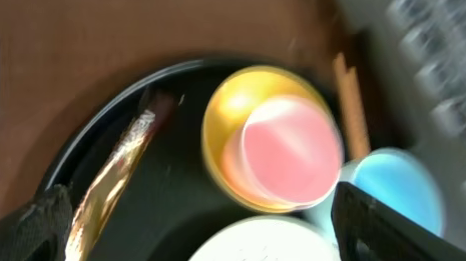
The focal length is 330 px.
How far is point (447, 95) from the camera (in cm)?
31.6
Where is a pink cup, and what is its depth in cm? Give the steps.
Location: (282, 152)
Endpoints: (252, 199), (325, 113)
Apparent size = √((325 − 252)² + (199 − 113)²) = 113 px
True size ≈ 8.7 cm
Depth = focal length × true size ÷ apparent size = 330 × 8.7 ÷ 113 = 25.4 cm
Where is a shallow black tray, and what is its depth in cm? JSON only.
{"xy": [175, 209], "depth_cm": 28.0}
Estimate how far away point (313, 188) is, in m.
0.229
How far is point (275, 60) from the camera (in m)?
0.375
